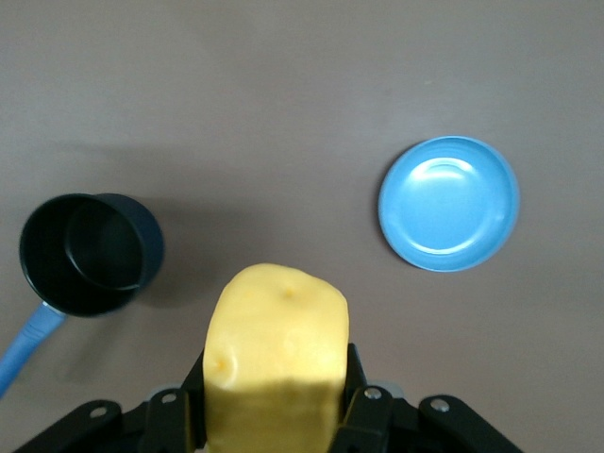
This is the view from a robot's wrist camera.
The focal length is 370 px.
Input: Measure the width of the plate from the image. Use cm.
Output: 20.3 cm.
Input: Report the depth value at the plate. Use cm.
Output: 53.9 cm.
